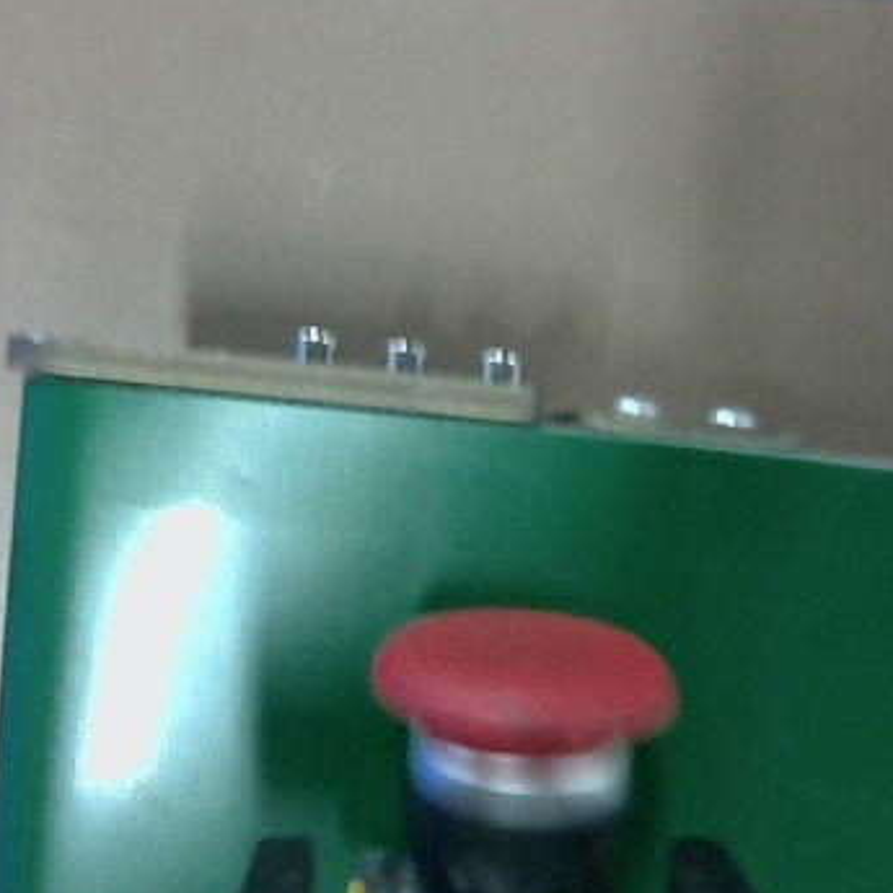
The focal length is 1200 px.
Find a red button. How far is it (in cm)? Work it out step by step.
Pixel: (521, 682)
Edges: (371, 683), (674, 683)
Span in pixels = 674 - 371 = 303 px
Real span: about 4.3 cm
Depth = focal length * real span / span in pixels = 1200 * 4.3 / 303 = 17.0 cm
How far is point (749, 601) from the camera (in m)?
0.18
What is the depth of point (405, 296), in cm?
24.6
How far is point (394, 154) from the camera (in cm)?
24.4
